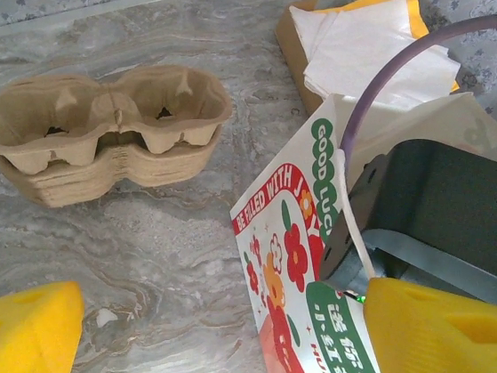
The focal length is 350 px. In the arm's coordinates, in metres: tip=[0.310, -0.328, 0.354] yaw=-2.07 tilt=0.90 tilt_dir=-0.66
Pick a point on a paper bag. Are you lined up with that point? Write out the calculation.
Paper bag: at (314, 336)
Spot straight below the gripper: (163, 322)
Gap right in the image ≈ 0.097 m
Gap up in the image ≈ -0.012 m
Image right, in the arm's axes = (cos(yaw), sin(yaw)) = (cos(-2.07), sin(-2.07)) = (-0.479, -0.878)
Image up, in the arm's axes = (-sin(yaw), cos(yaw)) = (0.878, -0.479)
Move = gap right × image right + gap up × image up = 0.097 × (-0.479, -0.878) + (-0.012) × (0.878, -0.479) = (-0.057, -0.079) m
New position = tip + move = (0.310, -0.328) + (-0.057, -0.079) = (0.253, -0.407) m
Length of the move = √((-0.057)² + (-0.079)²) = 0.097 m
Lined up (within 0.02 m)? 0.097 ≥ 0.02, so no
